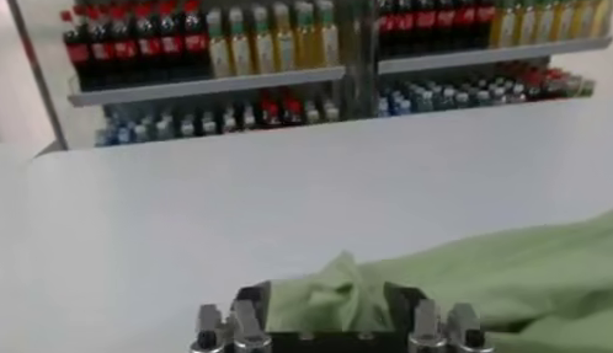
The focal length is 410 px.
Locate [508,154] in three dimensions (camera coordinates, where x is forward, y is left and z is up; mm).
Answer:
(472, -234, 25)

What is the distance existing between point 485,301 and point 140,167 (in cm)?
41.1

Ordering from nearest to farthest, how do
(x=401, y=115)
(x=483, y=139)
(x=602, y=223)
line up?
(x=602, y=223)
(x=483, y=139)
(x=401, y=115)

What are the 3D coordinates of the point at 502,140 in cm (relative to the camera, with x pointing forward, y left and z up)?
(51.1, -24.6, 4.4)

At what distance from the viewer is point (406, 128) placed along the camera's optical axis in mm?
569

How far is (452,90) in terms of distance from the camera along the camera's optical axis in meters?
1.480

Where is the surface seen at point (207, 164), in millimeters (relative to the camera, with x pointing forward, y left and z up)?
(500, 122, 15)

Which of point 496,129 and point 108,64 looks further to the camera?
point 108,64

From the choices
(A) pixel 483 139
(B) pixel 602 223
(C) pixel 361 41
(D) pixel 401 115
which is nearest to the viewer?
(B) pixel 602 223

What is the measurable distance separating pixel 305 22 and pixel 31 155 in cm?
98.7

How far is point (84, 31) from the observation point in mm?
1249

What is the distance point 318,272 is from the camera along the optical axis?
300 mm

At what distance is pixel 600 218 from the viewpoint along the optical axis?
0.342m

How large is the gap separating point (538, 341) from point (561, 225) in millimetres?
141

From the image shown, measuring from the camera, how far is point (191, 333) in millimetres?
256

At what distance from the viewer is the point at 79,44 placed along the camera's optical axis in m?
1.252

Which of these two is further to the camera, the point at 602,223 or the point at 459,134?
the point at 459,134

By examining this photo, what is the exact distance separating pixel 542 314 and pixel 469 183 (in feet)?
0.592

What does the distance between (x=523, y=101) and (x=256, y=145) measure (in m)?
1.320

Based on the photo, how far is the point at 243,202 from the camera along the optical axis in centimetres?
40.8

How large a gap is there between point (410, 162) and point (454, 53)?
3.516 feet

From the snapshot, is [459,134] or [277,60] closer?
[459,134]

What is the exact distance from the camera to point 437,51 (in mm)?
1431
